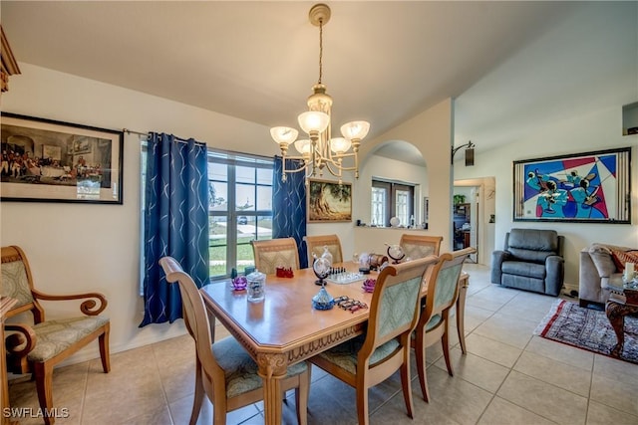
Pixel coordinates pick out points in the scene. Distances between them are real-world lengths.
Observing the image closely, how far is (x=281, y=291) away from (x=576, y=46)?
358cm

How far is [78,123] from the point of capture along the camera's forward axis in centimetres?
210

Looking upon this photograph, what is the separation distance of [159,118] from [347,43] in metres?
1.90

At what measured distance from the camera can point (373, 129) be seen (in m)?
3.61

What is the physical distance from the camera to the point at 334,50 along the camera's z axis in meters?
2.15

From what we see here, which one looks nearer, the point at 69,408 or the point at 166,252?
the point at 69,408

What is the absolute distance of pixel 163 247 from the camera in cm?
234

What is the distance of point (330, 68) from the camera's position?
7.69ft

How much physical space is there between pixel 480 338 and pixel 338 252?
170cm

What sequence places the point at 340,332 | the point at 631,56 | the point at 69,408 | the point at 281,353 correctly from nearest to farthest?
the point at 281,353 < the point at 340,332 < the point at 69,408 < the point at 631,56

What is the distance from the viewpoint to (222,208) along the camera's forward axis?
296 cm

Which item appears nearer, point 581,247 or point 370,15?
point 370,15

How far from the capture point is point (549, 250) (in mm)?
4133

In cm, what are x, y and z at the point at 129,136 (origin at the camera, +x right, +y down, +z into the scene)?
(-175, -70, 232)

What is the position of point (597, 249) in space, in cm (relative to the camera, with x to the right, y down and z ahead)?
(365, 48, 330)

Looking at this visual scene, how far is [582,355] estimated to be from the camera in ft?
7.43

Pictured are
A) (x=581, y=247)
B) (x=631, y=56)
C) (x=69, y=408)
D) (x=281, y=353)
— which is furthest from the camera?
(x=581, y=247)

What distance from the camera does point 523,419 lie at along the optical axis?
1576 mm

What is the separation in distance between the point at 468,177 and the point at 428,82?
3.65 metres

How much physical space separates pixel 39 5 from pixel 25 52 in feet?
1.82

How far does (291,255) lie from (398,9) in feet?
7.28

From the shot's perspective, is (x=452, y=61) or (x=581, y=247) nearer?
(x=452, y=61)

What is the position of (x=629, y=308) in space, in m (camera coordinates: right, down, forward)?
(2.63, 0.81, 2.14)
